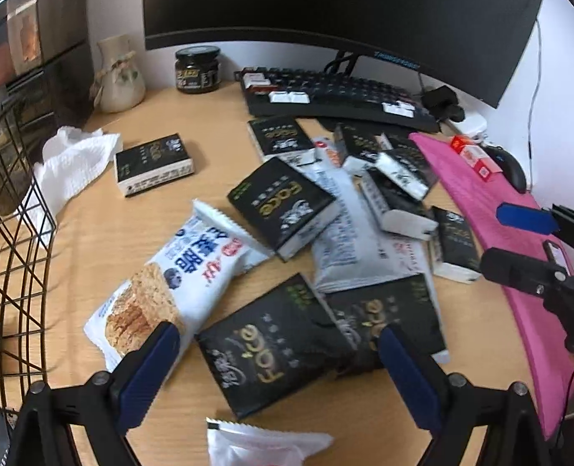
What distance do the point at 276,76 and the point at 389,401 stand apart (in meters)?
0.367

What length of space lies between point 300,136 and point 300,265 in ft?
0.401

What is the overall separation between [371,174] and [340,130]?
0.072 m

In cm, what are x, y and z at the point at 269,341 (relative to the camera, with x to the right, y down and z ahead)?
(-0.8, 4.8, 10.6)

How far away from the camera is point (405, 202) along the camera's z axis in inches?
6.97

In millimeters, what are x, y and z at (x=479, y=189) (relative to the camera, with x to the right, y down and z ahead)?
(269, -66, 280)

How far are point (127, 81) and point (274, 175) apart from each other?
0.880ft

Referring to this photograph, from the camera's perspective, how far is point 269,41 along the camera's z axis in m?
0.198

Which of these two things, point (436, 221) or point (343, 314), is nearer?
point (343, 314)

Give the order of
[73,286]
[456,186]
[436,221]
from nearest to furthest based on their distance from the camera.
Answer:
[73,286] → [436,221] → [456,186]

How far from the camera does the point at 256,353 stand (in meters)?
0.104

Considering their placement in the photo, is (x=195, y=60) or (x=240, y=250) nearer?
(x=240, y=250)

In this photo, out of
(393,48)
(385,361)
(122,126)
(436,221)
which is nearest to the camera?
(385,361)

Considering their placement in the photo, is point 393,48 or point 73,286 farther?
point 393,48

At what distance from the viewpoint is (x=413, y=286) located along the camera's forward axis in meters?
0.130

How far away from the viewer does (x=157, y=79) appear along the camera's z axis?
0.306 m

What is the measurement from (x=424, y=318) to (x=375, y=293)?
0.031 metres

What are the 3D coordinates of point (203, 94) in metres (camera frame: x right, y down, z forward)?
(-0.115, -0.197, 0.310)

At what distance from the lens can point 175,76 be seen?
0.293 meters

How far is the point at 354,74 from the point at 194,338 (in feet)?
1.519

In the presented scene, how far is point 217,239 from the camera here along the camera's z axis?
13.6 centimetres

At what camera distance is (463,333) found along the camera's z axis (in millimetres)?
151

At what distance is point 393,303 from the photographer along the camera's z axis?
0.412 feet
